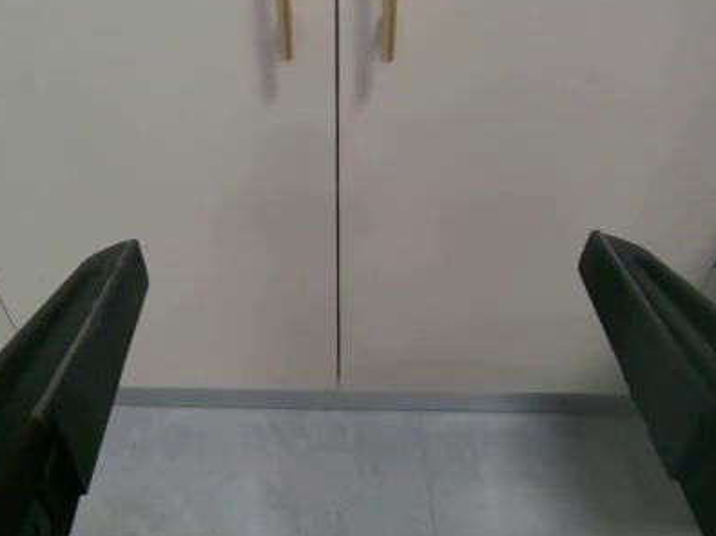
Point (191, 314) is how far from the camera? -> Approx. 67.0 cm.
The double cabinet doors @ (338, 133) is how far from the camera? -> Approx. 53.2 cm.
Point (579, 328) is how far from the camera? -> Approx. 69.0 cm.
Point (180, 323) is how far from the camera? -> Approx. 68.0 cm.
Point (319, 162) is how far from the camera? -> Approx. 55.0 cm.
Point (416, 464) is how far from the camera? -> Approx. 80.0 cm.
